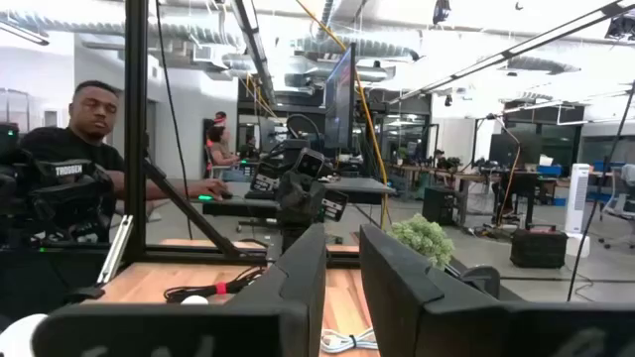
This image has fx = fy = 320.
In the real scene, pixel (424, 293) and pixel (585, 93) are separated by 20 ft, point to point.
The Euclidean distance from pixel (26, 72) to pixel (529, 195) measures 23 ft.
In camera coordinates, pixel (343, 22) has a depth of 14 ft.
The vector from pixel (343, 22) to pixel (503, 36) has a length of 7 ft.
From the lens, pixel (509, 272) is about 10 ft away.
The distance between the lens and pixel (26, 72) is 15 ft.
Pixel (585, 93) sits 15 ft from the camera.
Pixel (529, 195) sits 13 ft from the camera.
